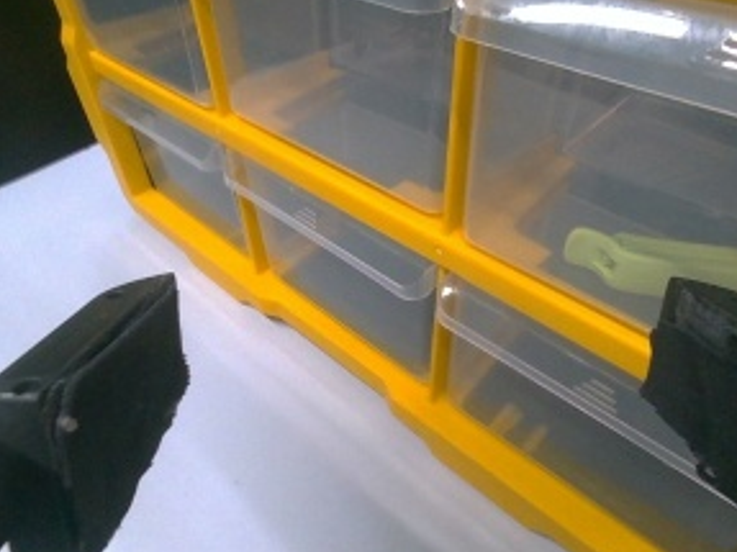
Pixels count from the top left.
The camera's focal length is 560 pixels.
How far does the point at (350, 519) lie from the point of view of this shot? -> 233 mm
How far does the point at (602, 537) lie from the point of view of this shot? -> 201 mm
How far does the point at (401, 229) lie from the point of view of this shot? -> 191 mm
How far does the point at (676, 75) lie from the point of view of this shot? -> 103 mm
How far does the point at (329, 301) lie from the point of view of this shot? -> 271 mm
